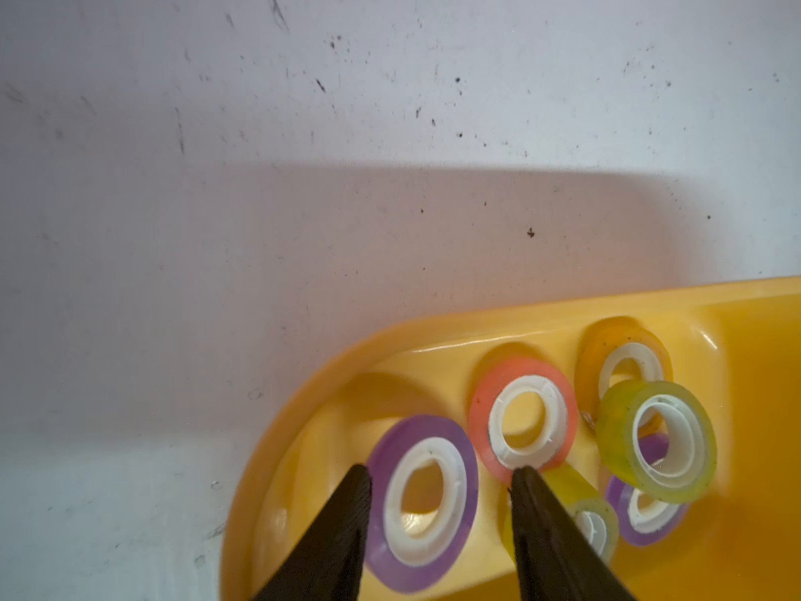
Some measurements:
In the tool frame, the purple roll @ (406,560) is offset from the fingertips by 0 in left, 2 in down and 0 in forward.
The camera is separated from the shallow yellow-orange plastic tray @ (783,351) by 6 in.
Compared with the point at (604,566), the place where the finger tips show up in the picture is higher.
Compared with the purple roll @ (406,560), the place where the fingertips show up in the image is higher.
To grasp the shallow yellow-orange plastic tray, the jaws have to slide right.
